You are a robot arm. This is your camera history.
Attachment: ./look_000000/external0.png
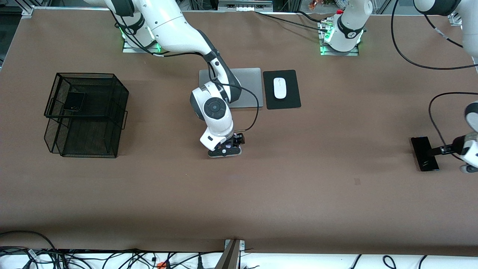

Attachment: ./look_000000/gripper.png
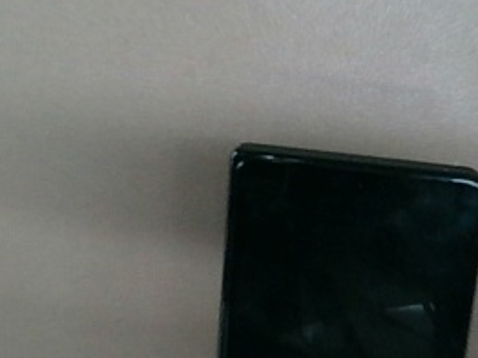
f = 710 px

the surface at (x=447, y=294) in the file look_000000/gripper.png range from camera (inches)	7.4
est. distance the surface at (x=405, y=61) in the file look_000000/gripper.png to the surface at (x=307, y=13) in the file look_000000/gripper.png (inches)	1.2
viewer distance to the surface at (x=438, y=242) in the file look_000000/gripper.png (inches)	7.4
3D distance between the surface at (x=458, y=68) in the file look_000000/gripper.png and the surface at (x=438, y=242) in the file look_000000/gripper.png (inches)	1.9
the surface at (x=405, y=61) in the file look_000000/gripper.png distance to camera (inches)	7.7
